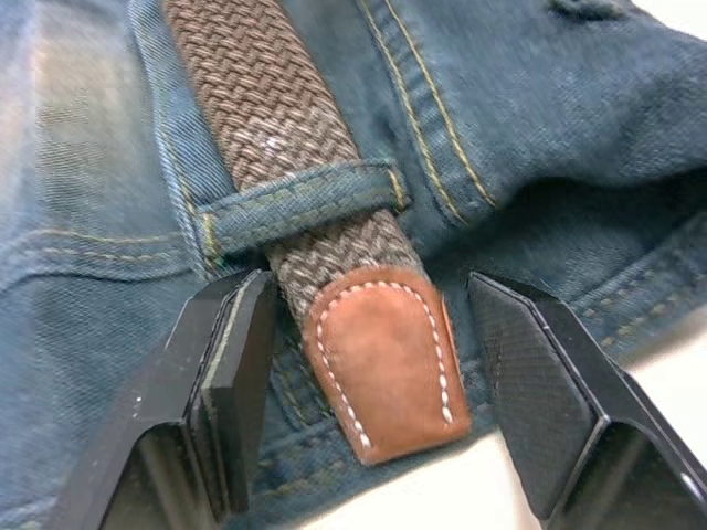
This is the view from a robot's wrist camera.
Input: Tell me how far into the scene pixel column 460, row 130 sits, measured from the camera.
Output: 0.097 m
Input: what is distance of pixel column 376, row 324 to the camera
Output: 0.089 m
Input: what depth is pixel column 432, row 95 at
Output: 0.103 m
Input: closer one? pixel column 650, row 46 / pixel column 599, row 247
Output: pixel column 650, row 46
